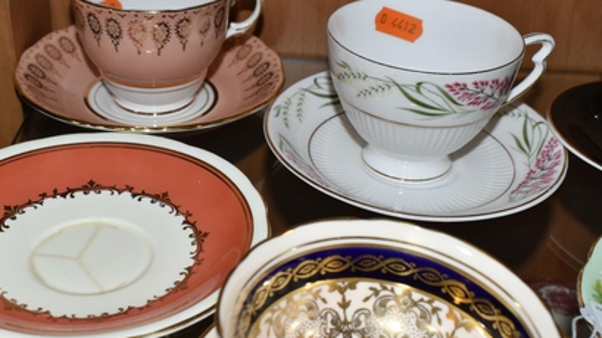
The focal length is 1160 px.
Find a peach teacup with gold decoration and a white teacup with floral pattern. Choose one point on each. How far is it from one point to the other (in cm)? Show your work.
Peach teacup with gold decoration: at (155, 24), depth ≈ 55.7 cm
White teacup with floral pattern: at (424, 78), depth ≈ 50.5 cm
Gap in the image plane ≈ 12.7 cm
Depth gap = 55.7 - 50.5 = 5.2 cm
Total distance = √(gap in the image plane² + depth gap²) = √(12.7² + 5.2²) = 13.7 cm
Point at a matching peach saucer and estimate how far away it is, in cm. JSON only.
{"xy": [97, 109], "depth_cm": 59.1}
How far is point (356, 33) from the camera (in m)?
0.577
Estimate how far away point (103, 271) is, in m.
0.492
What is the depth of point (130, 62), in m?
0.569
